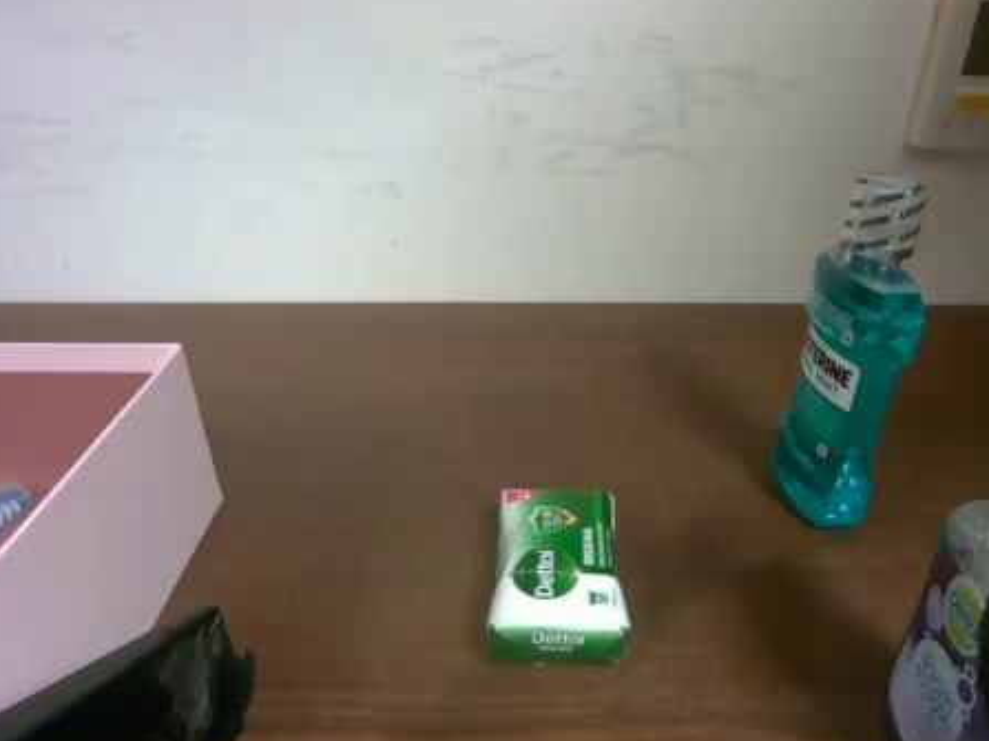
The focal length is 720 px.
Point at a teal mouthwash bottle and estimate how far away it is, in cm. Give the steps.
Pixel: (866, 310)
Edge pixels: (819, 526), (895, 176)
Size in pixels = √((895 − 819)² + (526 − 176)²) = 358 px
True size ≈ 17.7 cm
Distance = focal length × true size ÷ size in pixels = 720 × 17.7 ÷ 358 = 35.6 cm
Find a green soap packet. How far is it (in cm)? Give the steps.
Pixel: (556, 624)
Edge pixels: (498, 576), (616, 576)
Size in pixels = 616 − 498 = 118 px
True size ≈ 4.9 cm
Distance = focal length × true size ÷ size in pixels = 720 × 4.9 ÷ 118 = 29.9 cm
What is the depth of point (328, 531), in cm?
36.2
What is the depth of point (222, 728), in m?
0.087
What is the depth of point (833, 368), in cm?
35.7
